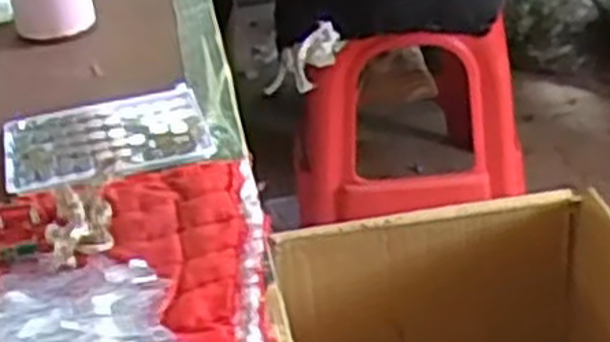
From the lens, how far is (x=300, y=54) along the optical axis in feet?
4.706

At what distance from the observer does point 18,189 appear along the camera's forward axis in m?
0.603

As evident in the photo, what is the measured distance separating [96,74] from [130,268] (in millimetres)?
278

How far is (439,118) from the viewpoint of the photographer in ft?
6.687

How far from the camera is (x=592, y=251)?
98.3 cm

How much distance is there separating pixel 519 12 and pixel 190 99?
1.665 meters

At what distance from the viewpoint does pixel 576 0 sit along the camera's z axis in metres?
2.212

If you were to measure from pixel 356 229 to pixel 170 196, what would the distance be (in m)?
0.371

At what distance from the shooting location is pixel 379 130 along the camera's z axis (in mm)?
1982

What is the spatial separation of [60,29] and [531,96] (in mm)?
1442

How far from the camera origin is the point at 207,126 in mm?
653

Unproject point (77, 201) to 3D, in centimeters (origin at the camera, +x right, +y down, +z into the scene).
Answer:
(-12.5, 1.7, 54.3)

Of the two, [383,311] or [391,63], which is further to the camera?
[391,63]

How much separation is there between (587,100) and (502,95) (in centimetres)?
53.4

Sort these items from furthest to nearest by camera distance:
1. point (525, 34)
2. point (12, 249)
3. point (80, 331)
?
point (525, 34) → point (12, 249) → point (80, 331)

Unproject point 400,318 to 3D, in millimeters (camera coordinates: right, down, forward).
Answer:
(94, 145, 977)

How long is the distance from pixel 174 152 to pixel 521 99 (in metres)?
1.558

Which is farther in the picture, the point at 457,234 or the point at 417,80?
the point at 417,80

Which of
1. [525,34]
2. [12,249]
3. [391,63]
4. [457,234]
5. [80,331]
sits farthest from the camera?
[525,34]

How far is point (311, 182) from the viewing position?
161.6 centimetres

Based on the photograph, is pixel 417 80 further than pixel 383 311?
Yes

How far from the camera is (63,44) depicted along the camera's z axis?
2.603 feet

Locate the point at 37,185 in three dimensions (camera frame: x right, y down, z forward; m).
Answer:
(-0.164, 0.009, 0.604)
